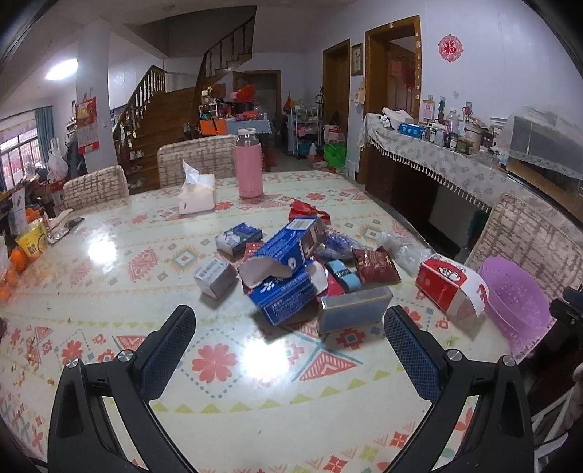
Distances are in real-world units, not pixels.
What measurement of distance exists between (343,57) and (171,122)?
3126 mm

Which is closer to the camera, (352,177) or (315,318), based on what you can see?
(315,318)

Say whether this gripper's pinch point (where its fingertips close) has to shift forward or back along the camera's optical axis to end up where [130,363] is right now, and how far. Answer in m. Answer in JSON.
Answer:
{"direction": "back", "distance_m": 0.073}

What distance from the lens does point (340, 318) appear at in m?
0.239

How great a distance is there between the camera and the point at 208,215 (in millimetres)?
522

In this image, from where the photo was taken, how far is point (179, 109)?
10.207 feet

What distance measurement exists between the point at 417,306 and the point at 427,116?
1982mm

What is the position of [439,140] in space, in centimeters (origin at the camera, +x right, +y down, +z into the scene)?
(86.6, -58.8, 98.3)

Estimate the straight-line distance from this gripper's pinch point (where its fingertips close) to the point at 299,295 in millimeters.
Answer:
135

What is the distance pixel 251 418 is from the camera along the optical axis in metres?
0.169

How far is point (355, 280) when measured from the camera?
1.018 ft

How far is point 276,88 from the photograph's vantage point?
4111 millimetres

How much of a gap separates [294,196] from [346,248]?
0.966ft

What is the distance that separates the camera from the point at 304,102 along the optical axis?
13.174 ft

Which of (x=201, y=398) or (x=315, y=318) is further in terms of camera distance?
(x=315, y=318)

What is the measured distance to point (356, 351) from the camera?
23.4cm

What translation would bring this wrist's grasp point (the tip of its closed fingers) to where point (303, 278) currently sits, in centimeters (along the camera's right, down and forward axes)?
(1.6, 0.9, 13.4)

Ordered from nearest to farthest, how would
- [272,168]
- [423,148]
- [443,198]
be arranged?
[423,148], [443,198], [272,168]

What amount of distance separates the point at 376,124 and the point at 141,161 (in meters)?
3.268

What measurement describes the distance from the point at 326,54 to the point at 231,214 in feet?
13.320

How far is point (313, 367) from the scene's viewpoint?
0.220 metres

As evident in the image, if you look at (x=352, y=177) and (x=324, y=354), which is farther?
(x=352, y=177)

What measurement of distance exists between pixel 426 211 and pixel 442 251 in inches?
14.76

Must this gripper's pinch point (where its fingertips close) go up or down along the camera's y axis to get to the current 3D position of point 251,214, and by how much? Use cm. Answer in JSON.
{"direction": "up", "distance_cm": 9.9}

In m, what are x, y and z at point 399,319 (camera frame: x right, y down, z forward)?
(0.052, 0.037, 0.093)

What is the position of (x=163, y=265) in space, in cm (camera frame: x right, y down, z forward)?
(-23.5, 4.3, 36.5)

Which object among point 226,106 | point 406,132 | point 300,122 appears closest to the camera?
point 406,132
